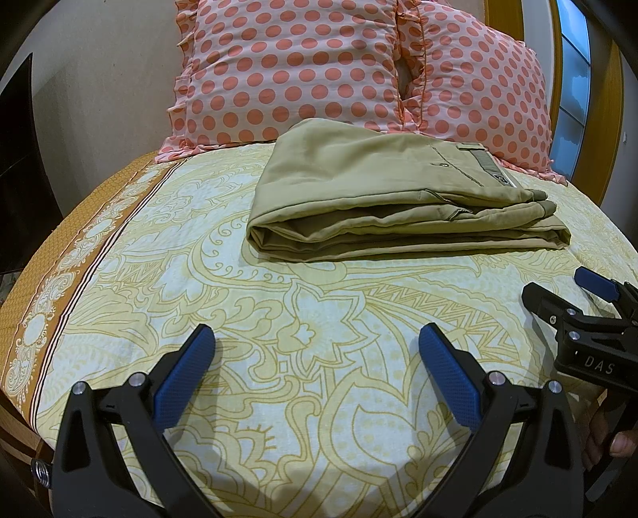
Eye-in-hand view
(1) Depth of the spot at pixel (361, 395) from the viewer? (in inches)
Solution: 4 inches
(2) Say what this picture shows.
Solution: Black grippers with blue pads are positioned over a bed with a folded khaki garment and polka-dot pillows on it.
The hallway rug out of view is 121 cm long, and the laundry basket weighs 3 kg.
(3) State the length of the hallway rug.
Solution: The hallway rug is 121 cm long.
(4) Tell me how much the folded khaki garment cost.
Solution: Can't tell from the photo.
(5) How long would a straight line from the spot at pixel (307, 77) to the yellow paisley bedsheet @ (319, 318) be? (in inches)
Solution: 16 inches
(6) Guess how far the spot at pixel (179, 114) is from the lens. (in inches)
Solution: 15 inches
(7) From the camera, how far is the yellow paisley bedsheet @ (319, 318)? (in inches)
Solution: 5 inches
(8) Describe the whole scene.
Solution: A folded khaki garment lies on a bed covered with a yellow and white patterned sheet, in front of two pillows with pinkish-orange polka dots. Black gripper jaws with blue pads reach in from the bottom and right edges, and some fingers are visible at the right. Behind the bed are a plain wall and a wooden frame with a bluish panel.
